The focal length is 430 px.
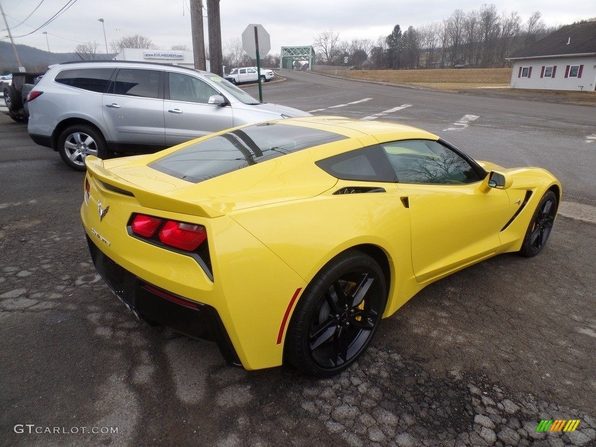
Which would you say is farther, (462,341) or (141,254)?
(462,341)

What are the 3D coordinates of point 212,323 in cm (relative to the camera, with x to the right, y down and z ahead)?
(-41, 48, 203)

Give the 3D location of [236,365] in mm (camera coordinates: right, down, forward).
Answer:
(-306, 706, 2119)

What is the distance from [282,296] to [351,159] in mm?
1052

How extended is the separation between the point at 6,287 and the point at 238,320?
2454 millimetres

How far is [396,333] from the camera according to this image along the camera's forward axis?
292 centimetres

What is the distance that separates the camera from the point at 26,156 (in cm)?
853

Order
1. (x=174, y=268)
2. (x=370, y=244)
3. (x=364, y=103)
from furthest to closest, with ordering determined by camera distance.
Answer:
(x=364, y=103) > (x=370, y=244) > (x=174, y=268)

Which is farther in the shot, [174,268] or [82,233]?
[82,233]

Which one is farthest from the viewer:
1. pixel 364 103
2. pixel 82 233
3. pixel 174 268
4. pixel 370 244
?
pixel 364 103

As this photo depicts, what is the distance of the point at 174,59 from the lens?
143 feet

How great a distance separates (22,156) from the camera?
8477mm

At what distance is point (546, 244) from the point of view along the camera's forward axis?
451cm

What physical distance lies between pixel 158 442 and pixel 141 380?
1.55ft

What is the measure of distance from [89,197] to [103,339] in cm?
92

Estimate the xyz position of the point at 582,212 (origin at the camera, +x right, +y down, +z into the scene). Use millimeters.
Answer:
(3677, -139, 5488)

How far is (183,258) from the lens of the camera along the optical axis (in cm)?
203

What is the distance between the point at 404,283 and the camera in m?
2.82

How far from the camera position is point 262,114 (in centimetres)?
730

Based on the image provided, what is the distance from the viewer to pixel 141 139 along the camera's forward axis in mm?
7086

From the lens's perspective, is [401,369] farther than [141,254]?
Yes

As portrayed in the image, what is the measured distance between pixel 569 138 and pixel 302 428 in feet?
40.0

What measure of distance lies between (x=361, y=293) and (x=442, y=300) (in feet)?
3.81
